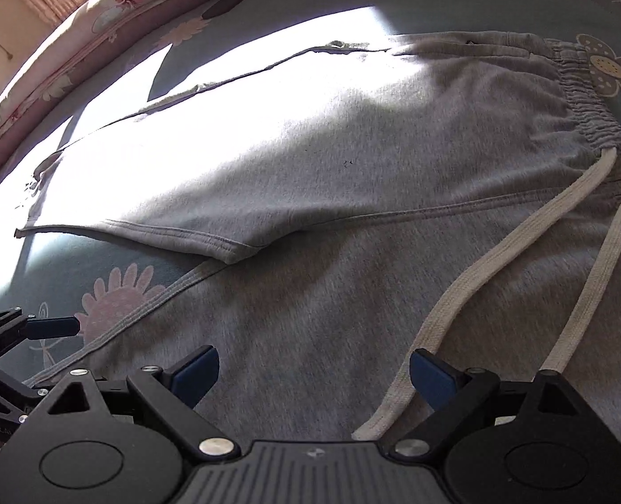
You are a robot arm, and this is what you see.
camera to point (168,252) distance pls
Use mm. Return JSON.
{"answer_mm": 279}
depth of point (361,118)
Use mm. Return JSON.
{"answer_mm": 259}
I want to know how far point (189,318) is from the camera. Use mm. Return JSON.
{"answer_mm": 237}
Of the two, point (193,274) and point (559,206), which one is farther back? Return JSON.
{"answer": "point (193,274)"}
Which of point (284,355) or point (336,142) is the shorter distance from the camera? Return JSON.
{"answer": "point (284,355)"}
